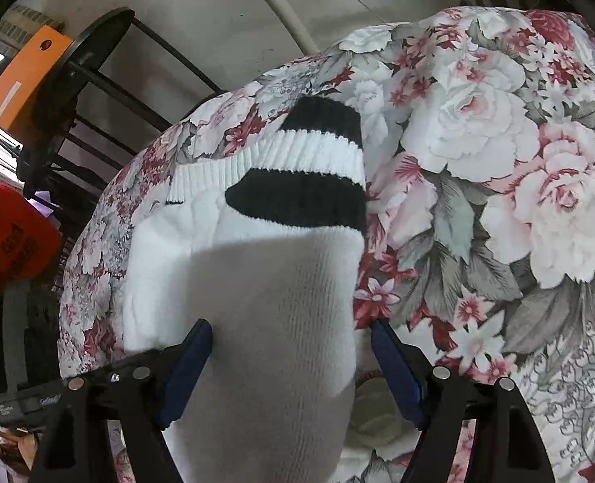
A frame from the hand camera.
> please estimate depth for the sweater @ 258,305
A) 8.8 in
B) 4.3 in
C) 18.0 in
B)
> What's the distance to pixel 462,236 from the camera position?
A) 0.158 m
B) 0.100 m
B)
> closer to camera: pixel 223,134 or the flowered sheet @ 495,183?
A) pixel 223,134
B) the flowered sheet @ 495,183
B)
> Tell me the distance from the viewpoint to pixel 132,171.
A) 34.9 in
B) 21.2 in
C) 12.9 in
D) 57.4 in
C)
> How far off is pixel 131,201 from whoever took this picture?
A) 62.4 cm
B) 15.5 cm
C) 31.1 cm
C)
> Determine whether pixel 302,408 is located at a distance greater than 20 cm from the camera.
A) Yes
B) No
B)
